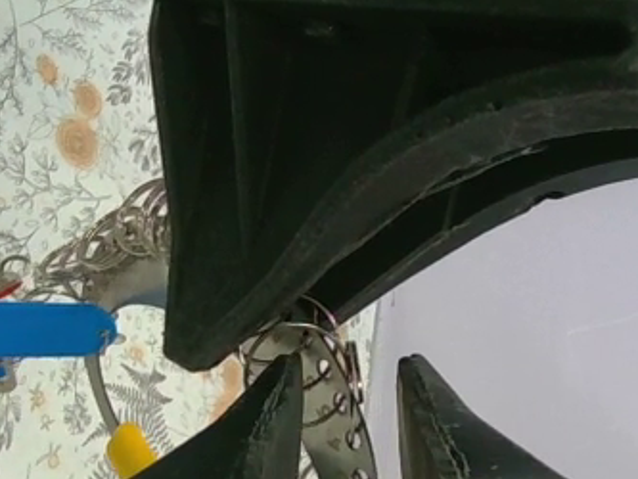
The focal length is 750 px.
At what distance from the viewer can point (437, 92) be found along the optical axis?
109 millimetres

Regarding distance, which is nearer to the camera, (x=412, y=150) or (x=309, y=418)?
(x=412, y=150)

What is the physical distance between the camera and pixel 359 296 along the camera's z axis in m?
0.158

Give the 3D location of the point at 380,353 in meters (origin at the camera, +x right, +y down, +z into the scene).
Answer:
(0.078, 0.144, 0.938)

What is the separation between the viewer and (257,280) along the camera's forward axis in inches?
5.68

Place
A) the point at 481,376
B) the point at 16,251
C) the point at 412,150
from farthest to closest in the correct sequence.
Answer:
the point at 481,376 > the point at 16,251 > the point at 412,150

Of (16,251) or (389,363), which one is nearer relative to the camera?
(16,251)

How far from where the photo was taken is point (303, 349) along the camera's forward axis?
0.519 ft

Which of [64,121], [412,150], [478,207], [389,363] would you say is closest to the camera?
[412,150]

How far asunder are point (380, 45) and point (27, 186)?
44.7 centimetres

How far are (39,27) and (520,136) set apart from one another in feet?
1.727

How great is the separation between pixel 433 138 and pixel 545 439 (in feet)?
2.419

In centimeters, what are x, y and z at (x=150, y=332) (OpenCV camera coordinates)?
(-13.2, 7.3, 59.3)

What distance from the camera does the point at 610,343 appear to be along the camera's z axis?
79.4 cm

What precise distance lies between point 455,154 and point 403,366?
4.2 cm

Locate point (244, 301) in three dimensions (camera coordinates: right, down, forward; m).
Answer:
(-0.014, 0.012, 0.148)

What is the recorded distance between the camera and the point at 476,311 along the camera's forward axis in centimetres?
90.8

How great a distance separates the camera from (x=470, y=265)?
95.4cm

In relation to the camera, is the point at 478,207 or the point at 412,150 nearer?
the point at 412,150

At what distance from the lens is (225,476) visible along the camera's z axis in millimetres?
85

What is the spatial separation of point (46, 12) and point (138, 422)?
311 millimetres

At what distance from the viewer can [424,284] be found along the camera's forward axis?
0.975m

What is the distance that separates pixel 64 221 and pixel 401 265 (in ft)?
1.432
